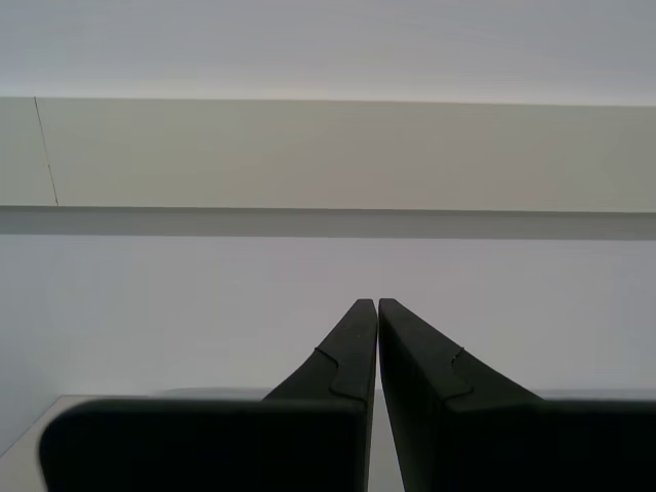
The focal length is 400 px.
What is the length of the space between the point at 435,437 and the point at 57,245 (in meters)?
0.518

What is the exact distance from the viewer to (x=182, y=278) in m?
0.475

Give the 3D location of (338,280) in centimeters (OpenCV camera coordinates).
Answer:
(0.3, 3.6, 48.0)

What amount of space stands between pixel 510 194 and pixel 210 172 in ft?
0.996

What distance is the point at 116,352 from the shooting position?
503 millimetres

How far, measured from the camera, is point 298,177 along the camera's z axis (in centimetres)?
39.6

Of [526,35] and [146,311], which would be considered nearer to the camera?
[526,35]

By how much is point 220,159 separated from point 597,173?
378mm

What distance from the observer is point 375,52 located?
15.39 inches

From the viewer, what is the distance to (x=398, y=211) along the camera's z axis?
45.5cm

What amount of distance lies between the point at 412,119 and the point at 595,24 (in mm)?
205

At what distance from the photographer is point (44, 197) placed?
400 millimetres

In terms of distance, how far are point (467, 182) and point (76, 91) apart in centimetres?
40.0

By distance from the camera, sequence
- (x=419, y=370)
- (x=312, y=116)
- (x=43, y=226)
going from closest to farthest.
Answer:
(x=419, y=370) → (x=312, y=116) → (x=43, y=226)

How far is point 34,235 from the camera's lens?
45.1cm

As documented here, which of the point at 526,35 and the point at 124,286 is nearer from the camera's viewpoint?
the point at 526,35

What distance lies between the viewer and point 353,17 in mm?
382

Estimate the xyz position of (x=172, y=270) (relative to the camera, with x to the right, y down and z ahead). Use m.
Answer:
(-0.192, 0.024, 0.471)

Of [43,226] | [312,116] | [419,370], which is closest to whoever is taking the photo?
[419,370]

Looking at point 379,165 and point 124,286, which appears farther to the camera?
point 124,286

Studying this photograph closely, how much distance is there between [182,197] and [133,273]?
0.137 meters

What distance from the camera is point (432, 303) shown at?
19.42 inches

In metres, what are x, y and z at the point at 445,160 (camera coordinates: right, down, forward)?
(0.107, -0.088, 0.396)
